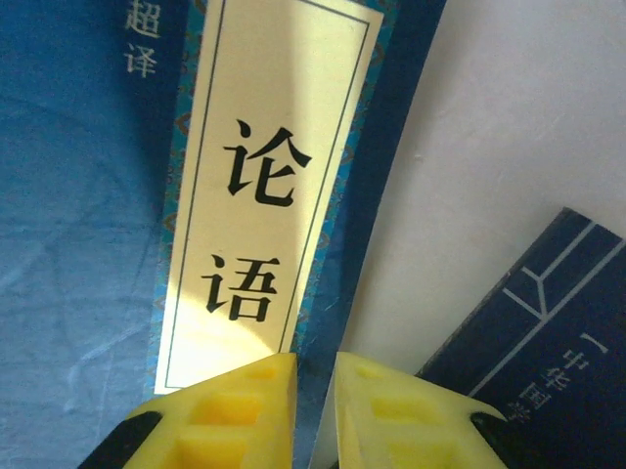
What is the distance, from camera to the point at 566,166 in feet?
0.252

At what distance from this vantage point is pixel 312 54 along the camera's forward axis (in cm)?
7.0

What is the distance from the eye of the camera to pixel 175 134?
0.073 m

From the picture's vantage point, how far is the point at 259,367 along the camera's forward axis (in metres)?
0.081

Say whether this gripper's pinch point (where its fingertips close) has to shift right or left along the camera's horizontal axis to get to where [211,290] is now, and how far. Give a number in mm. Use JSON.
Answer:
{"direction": "left", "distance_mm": 23}

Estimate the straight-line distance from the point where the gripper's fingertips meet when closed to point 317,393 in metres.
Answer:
0.011

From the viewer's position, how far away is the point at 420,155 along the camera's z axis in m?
0.090

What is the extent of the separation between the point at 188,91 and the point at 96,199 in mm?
30

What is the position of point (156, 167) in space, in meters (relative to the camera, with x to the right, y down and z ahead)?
(-0.030, -0.013, 0.075)

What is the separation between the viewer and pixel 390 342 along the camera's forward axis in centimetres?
9.7

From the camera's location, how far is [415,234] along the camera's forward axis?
92 millimetres

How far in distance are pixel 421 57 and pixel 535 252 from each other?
4.5 cm

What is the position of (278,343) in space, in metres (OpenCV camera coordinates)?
(-0.008, 0.027, 0.093)

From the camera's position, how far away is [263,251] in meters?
0.084

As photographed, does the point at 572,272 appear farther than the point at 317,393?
No

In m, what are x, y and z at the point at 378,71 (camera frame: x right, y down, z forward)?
(0.013, -0.031, 0.074)

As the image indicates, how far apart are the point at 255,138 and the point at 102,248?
0.041 m

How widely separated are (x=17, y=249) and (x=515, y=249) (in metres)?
0.107

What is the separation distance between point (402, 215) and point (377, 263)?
0.045 ft

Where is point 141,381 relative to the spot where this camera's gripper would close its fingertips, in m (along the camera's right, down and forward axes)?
(-0.044, 0.003, 0.001)

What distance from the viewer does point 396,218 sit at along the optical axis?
0.307ft

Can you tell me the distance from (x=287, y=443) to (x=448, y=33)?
9.1 cm

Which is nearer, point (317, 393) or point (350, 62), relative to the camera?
point (350, 62)
